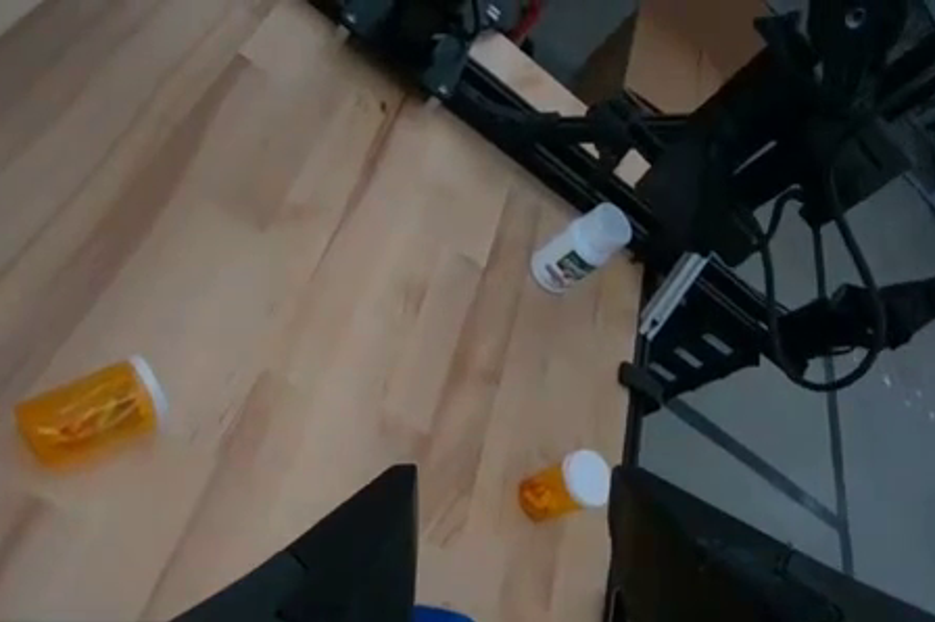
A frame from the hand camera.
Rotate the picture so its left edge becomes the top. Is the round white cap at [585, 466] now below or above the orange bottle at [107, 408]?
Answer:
below
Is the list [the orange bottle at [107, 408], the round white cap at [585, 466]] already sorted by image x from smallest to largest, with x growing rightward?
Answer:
yes
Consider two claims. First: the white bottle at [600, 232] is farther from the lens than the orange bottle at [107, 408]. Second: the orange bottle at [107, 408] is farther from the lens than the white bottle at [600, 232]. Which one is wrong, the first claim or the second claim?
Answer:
the second claim
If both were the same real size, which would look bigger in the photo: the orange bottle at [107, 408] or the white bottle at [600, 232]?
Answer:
the orange bottle
